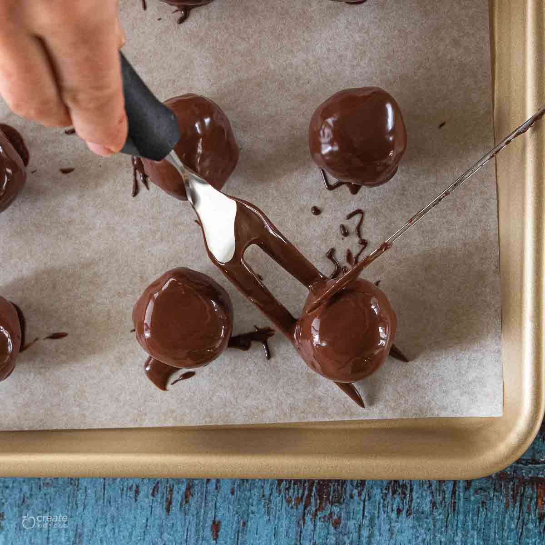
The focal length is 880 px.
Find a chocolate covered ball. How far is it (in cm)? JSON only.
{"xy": [197, 145], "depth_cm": 29.1}
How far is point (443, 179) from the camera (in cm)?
30.6
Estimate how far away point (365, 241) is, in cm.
30.8
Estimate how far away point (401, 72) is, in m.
0.31
